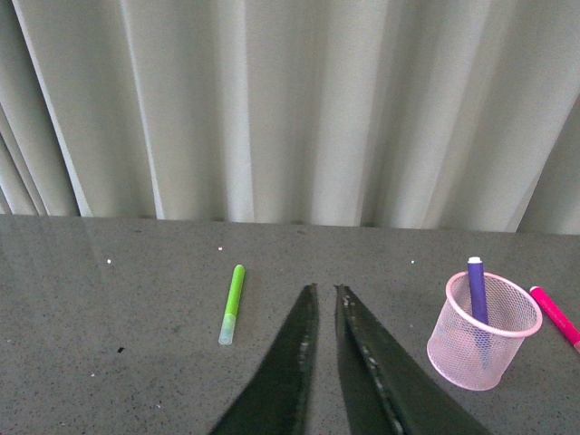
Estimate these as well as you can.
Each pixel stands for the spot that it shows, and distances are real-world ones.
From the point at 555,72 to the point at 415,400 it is 0.625 m.
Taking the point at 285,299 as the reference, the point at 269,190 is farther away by 0.130 m.
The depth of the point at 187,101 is 0.554 m.
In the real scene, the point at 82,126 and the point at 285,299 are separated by 0.414 m, point to point.
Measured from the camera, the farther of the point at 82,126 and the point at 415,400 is the point at 82,126.
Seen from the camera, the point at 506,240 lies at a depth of 0.643 m.
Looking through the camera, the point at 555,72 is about 0.511 m away.
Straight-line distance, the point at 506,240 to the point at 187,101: 0.595 m.
